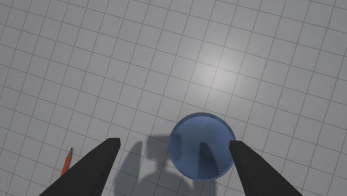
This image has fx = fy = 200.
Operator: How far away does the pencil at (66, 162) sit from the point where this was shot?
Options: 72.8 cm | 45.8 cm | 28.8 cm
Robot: 28.8 cm
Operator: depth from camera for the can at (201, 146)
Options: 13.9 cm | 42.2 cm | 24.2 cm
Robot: 24.2 cm
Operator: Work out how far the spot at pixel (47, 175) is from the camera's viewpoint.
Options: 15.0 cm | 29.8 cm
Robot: 29.8 cm
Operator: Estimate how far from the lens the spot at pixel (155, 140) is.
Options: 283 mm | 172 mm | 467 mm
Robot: 283 mm
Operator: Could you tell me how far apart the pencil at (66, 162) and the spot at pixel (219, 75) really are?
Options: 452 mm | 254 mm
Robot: 254 mm
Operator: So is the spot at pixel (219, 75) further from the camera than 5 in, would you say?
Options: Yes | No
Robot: Yes
